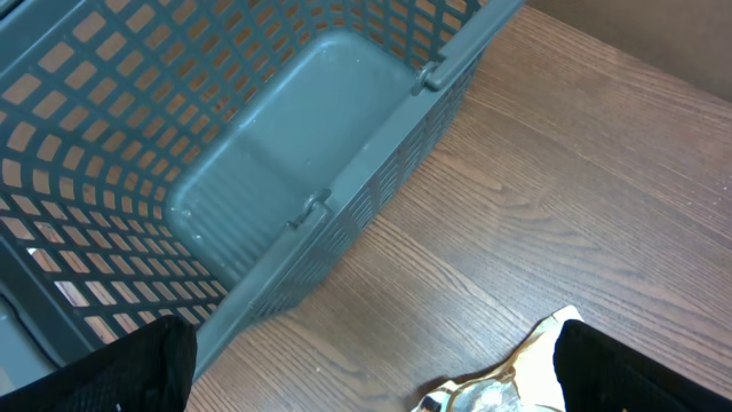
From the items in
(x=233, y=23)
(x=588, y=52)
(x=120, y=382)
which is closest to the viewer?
(x=120, y=382)

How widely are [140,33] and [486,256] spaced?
432mm

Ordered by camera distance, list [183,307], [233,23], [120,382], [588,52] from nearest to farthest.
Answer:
[120,382] < [183,307] < [233,23] < [588,52]

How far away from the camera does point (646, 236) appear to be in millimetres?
436

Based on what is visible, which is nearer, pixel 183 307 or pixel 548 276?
pixel 183 307

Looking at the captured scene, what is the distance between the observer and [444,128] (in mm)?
435

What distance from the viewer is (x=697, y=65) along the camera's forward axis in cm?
46.6

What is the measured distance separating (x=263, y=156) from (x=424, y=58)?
0.798ft

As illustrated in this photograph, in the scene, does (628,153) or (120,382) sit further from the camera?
(628,153)

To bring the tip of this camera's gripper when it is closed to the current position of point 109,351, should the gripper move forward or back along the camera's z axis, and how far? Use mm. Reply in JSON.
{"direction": "back", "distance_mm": 23}

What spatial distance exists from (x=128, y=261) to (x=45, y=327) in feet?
0.410

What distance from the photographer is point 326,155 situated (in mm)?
492

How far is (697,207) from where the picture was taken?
43.8 cm

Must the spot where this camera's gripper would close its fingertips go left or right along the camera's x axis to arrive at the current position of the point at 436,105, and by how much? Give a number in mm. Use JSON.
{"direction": "right", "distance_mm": 42}

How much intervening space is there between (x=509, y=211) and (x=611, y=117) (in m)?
0.187

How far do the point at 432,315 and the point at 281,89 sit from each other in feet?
1.182

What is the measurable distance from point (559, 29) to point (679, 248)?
0.328 m

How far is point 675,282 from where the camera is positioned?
1.378ft

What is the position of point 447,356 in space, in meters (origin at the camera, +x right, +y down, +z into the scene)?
(0.093, 0.172, 0.427)

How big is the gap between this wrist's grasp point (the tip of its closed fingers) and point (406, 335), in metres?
0.365

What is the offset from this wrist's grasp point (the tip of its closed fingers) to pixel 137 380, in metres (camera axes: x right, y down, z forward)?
(-0.047, 0.003, -0.018)

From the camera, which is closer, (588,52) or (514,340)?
(514,340)

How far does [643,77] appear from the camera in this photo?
1.604 ft

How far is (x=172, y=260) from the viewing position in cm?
39.5

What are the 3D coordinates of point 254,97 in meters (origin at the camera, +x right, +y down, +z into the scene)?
(-0.153, -0.148, 0.502)

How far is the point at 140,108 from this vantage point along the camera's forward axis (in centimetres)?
38.3

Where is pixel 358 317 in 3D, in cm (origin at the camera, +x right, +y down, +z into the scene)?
(-1.1, 13.3, 44.9)
